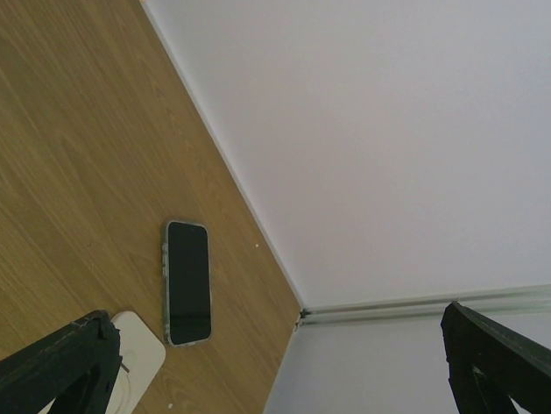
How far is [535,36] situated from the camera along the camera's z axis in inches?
14.96

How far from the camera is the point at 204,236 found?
46.9 centimetres

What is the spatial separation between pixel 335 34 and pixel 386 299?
46.4cm

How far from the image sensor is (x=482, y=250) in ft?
1.745

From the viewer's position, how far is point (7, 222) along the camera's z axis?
0.932 feet

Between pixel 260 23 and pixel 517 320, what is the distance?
586mm

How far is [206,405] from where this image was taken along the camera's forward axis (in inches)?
16.50

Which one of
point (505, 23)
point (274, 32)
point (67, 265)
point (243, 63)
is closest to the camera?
point (67, 265)

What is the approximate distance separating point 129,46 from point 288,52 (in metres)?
0.210

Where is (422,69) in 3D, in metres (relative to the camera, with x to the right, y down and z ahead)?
(0.187, -0.174, 0.432)

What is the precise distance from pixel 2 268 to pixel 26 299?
0.031 metres

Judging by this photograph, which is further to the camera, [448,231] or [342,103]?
[448,231]

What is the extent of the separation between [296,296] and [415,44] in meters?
0.484

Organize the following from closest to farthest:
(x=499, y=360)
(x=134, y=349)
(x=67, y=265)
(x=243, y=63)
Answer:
(x=499, y=360) → (x=67, y=265) → (x=134, y=349) → (x=243, y=63)

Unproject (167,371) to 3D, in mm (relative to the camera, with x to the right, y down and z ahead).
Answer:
(-121, 185, 384)

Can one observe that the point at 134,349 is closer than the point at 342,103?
Yes

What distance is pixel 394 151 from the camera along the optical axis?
0.497 m

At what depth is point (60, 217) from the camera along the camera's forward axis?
0.321 m

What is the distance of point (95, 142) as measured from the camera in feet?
1.216

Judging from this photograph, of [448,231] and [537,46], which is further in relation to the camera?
[448,231]

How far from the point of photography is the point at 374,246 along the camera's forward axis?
592 millimetres

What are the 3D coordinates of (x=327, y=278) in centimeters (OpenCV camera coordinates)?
(10.0, 13.8, 66.2)

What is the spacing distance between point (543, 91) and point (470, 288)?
32.4cm
